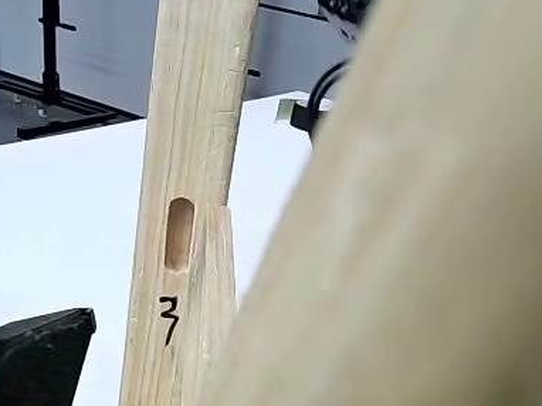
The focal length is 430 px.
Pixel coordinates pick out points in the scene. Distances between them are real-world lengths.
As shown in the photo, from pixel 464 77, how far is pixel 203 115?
0.109 meters

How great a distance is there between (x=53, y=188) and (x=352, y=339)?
528 millimetres

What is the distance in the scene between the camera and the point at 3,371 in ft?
0.198

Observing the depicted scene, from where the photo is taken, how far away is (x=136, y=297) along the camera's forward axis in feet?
0.541

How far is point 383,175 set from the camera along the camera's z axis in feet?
0.216

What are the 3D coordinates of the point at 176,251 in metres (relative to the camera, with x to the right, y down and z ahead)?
(-0.037, 0.019, 0.164)

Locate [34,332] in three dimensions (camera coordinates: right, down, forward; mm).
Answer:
(-41, 22, 71)

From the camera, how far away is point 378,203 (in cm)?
6.5

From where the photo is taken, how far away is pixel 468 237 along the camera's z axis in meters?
0.057

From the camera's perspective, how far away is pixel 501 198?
0.056m

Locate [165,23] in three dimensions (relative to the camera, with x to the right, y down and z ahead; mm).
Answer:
(-35, -57, 154)

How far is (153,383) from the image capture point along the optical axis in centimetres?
17.1

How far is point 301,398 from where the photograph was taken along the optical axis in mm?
62

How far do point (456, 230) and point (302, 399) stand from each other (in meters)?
0.033

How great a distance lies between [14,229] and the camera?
0.416 metres

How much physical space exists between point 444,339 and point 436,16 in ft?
0.146
